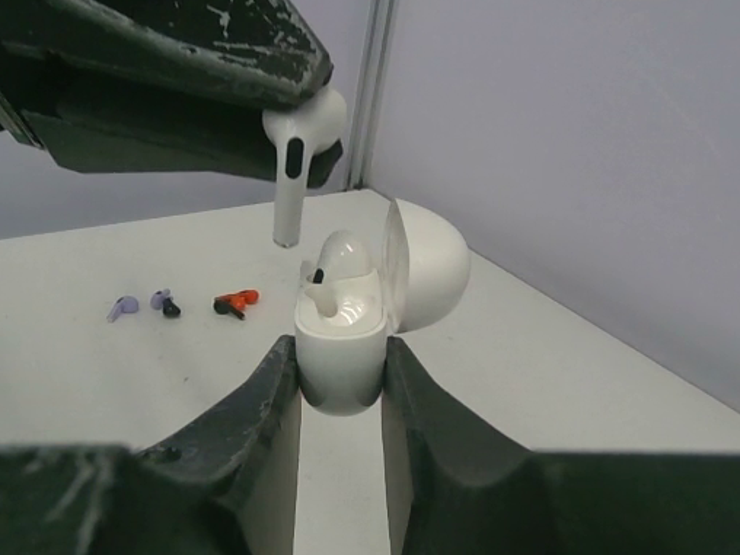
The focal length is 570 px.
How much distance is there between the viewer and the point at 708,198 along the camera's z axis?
554 millimetres

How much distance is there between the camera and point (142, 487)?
3.9 cm

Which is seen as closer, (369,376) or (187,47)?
(187,47)

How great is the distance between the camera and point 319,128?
10.9 cm

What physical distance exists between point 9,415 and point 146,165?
1.123 feet

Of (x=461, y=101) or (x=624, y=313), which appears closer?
(x=624, y=313)

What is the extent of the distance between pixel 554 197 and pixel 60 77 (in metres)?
0.62

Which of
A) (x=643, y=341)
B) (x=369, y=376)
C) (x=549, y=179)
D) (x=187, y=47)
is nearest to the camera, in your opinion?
(x=187, y=47)

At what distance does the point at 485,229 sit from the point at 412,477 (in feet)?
2.32

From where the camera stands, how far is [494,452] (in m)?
0.08

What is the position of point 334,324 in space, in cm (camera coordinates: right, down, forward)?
(-0.8, 1.0, 12.1)

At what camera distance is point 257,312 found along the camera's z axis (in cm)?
54.7

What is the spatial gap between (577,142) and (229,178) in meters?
0.47

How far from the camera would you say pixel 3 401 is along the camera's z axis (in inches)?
15.48

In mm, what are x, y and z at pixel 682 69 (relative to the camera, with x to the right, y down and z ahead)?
(298, -199, 549)

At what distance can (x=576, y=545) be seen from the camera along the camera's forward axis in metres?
0.04

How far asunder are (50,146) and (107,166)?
0.052 feet

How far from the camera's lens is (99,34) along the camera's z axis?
10.2 cm

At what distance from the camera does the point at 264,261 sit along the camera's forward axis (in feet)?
2.09

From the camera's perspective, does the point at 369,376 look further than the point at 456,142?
No

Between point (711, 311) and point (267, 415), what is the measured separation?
0.60 meters

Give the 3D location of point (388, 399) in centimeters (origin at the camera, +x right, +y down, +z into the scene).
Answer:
(0.4, 2.7, 12.4)

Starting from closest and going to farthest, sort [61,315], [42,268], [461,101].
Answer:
[61,315]
[42,268]
[461,101]
